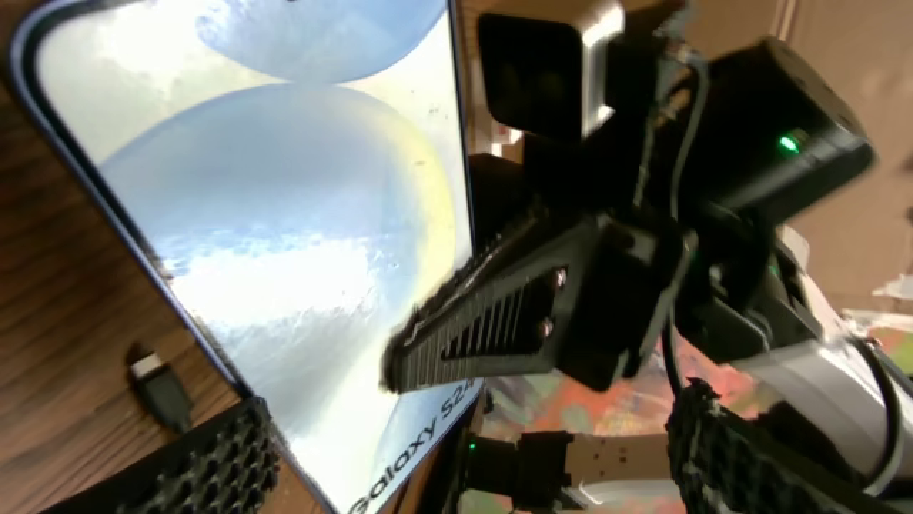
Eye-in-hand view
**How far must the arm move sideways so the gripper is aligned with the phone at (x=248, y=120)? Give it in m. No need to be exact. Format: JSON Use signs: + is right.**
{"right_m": -0.03}

